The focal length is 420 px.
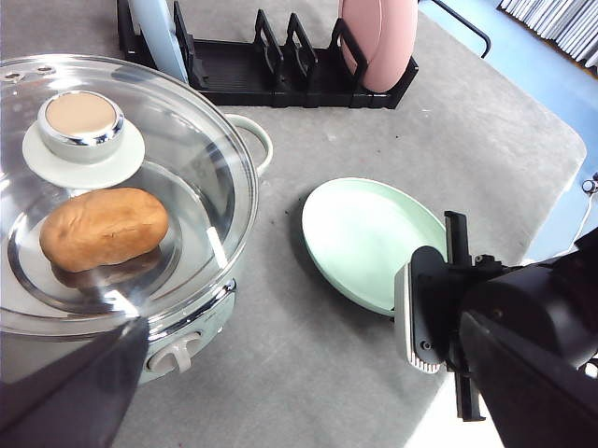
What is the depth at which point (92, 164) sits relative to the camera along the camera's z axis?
263 mm

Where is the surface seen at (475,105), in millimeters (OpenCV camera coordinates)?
(303, -219, 787)

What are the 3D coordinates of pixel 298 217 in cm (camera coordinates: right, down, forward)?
(-1.5, -0.8, 51.7)

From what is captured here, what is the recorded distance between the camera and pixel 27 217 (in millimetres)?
369

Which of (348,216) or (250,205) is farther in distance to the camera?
(348,216)

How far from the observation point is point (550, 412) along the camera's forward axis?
0.08 metres

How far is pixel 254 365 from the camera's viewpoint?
0.40m

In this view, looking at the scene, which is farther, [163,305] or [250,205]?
[250,205]

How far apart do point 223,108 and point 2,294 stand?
0.35 m

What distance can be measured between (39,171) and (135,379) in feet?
0.67

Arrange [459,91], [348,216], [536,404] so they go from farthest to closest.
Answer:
[459,91] → [348,216] → [536,404]

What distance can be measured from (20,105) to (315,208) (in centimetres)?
30.9

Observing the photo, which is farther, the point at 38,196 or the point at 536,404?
the point at 38,196

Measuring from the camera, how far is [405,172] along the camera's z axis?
62.3cm

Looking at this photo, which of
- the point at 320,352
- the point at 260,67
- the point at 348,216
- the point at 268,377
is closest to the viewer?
the point at 268,377

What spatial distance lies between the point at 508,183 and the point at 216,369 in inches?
21.22

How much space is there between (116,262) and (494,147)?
629 mm

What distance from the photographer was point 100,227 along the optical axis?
1.059 feet

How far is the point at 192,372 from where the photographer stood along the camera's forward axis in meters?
0.38

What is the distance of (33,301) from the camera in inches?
13.03

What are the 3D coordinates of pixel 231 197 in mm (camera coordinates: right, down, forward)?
(-66, -22, 351)

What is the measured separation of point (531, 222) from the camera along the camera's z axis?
2.123ft

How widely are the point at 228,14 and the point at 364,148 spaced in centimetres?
33.4
